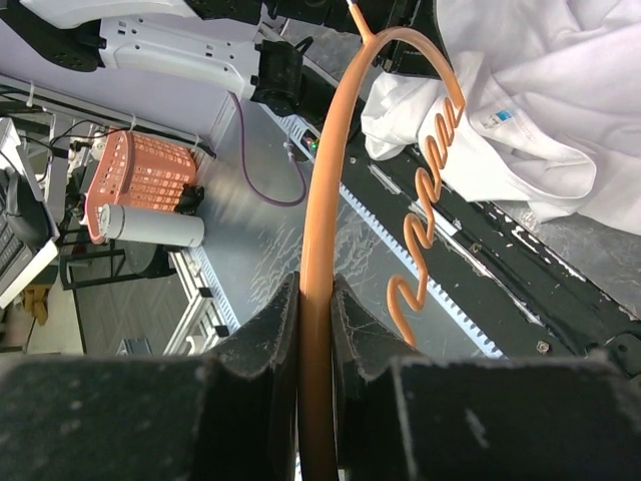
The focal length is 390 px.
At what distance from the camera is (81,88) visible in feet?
2.370

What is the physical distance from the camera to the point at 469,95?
414 millimetres

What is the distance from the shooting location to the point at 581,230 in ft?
1.235

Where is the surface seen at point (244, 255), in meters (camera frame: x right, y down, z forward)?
(-0.149, 0.026, 0.775)

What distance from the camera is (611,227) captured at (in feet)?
1.182

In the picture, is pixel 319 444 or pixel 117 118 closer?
pixel 319 444

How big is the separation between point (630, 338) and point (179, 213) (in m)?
0.832

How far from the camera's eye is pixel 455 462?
0.030m

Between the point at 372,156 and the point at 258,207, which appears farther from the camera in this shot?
the point at 258,207

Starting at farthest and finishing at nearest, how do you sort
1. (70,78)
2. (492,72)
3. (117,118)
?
(117,118) > (70,78) > (492,72)

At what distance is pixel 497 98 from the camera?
405 millimetres

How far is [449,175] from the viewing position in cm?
45.0

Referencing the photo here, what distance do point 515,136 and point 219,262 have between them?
0.634 meters

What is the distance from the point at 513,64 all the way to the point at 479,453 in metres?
0.498

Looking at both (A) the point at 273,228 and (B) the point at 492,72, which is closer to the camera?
(B) the point at 492,72

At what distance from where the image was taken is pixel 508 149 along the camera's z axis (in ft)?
1.316

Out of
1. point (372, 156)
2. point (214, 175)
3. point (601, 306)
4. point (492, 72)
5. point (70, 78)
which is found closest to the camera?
point (601, 306)

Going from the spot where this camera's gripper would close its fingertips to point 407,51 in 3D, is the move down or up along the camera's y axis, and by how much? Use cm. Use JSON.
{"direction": "up", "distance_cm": 20.7}

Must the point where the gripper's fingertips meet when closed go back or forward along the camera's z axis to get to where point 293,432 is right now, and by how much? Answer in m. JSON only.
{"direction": "back", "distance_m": 0.046}

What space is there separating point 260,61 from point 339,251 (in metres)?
0.288

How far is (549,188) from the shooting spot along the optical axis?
36.5cm

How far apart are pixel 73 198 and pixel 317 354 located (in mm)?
1403

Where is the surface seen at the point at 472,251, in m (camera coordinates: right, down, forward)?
(0.176, 0.011, 0.451)

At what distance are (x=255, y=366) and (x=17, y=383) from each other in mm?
39

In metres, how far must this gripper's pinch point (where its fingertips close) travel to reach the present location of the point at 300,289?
0.031

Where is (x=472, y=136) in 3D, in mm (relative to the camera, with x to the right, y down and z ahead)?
(160, -110, 409)

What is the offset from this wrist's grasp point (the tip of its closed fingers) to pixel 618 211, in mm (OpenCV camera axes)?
(263, -43, 189)
